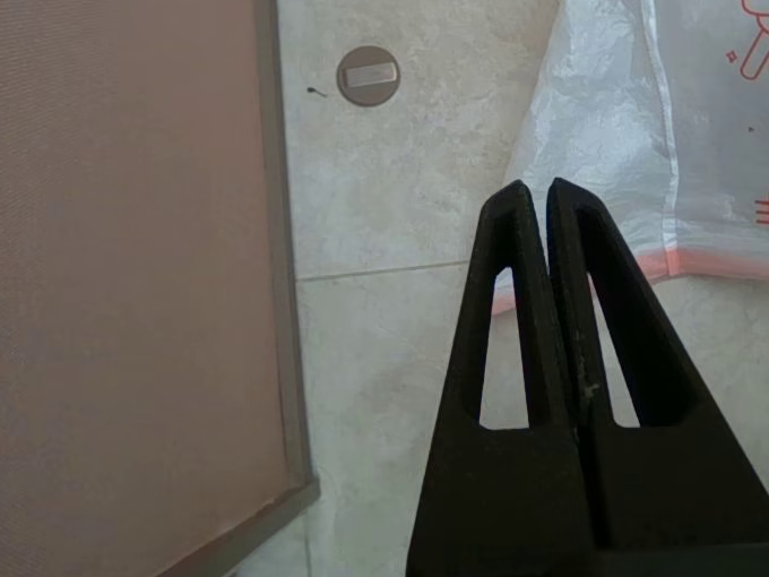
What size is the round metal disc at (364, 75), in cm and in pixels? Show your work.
Real span ≈ 5.8 cm
Edge pixels: (337, 75), (399, 75)
Span in pixels = 399 - 337 = 62 px
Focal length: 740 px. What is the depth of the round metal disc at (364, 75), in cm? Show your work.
Depth = focal length * real span / span in pixels = 740 * 5.8 / 62 = 69.2 cm
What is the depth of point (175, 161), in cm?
44.4
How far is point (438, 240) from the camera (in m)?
0.665
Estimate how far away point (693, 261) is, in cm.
63.3
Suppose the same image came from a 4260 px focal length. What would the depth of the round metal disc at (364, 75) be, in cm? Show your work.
Depth = focal length * real span / span in pixels = 4260 * 5.8 / 62 = 398.5 cm
